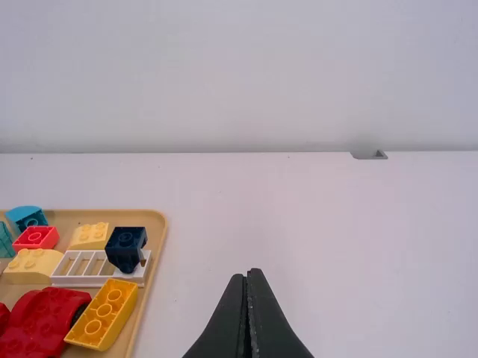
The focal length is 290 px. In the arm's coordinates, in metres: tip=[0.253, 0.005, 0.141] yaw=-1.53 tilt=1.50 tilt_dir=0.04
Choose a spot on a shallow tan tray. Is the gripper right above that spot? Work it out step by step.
Shallow tan tray: at (157, 237)
Going straight down, the gripper lands: below the picture
Offset right in the picture: about -0.112 m
Offset up in the picture: about 0.218 m
Picture right, in the arm's axes = (cos(yaw), sin(yaw)) = (cos(-1.53), sin(-1.53)) = (0.041, -0.999)
Picture up, in the arm's axes = (-sin(yaw), cos(yaw)) = (0.999, 0.041)
Move = offset right * picture right + offset up * picture up = -0.112 * (0.041, -0.999) + 0.218 * (0.999, 0.041) = (0.213, 0.121) m
Goal = tip + move = (0.253, 0.005) + (0.213, 0.121) = (0.466, 0.126) m
Length of the move = sqrt(0.213^2 + 0.121^2) = 0.245 m
Lined up (within 0.02 m)? 0.245 >= 0.02, so no
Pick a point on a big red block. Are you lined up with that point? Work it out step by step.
Big red block: at (48, 324)
Going straight down, the gripper lands: below the picture
Offset right in the picture: about -0.170 m
Offset up in the picture: about 0.087 m
Picture right, in the arm's axes = (cos(yaw), sin(yaw)) = (cos(-1.53), sin(-1.53)) = (0.041, -0.999)
Picture up, in the arm's axes = (-sin(yaw), cos(yaw)) = (0.999, 0.041)
Move = offset right * picture right + offset up * picture up = -0.170 * (0.041, -0.999) + 0.087 * (0.999, 0.041) = (0.080, 0.173) m
Goal = tip + move = (0.253, 0.005) + (0.080, 0.173) = (0.333, 0.178) m
Length of the move = sqrt(0.080^2 + 0.173^2) = 0.191 m
Lined up (within 0.02 m)? 0.191 >= 0.02, so no
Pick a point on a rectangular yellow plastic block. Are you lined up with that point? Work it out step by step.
Rectangular yellow plastic block: at (110, 320)
Going straight down, the gripper lands: below the picture
Offset right in the picture: about -0.119 m
Offset up in the picture: about 0.093 m
Picture right, in the arm's axes = (cos(yaw), sin(yaw)) = (cos(-1.53), sin(-1.53)) = (0.041, -0.999)
Picture up, in the arm's axes = (-sin(yaw), cos(yaw)) = (0.999, 0.041)
Move = offset right * picture right + offset up * picture up = -0.119 * (0.041, -0.999) + 0.093 * (0.999, 0.041) = (0.088, 0.123) m
Goal = tip + move = (0.253, 0.005) + (0.088, 0.123) = (0.341, 0.128) m
Length of the move = sqrt(0.088^2 + 0.123^2) = 0.151 m
Lined up (within 0.02 m)? 0.151 >= 0.02, so no
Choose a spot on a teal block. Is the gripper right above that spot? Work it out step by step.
Teal block: at (4, 241)
Going straight down, the gripper lands: below the picture
Offset right in the picture: about -0.280 m
Offset up in the picture: about 0.189 m
Picture right, in the arm's axes = (cos(yaw), sin(yaw)) = (cos(-1.53), sin(-1.53)) = (0.041, -0.999)
Picture up, in the arm's axes = (-sin(yaw), cos(yaw)) = (0.999, 0.041)
Move = offset right * picture right + offset up * picture up = -0.280 * (0.041, -0.999) + 0.189 * (0.999, 0.041) = (0.177, 0.287) m
Goal = tip + move = (0.253, 0.005) + (0.177, 0.287) = (0.430, 0.292) m
Length of the move = sqrt(0.177^2 + 0.287^2) = 0.337 m
Lined up (within 0.02 m)? 0.337 >= 0.02, so no
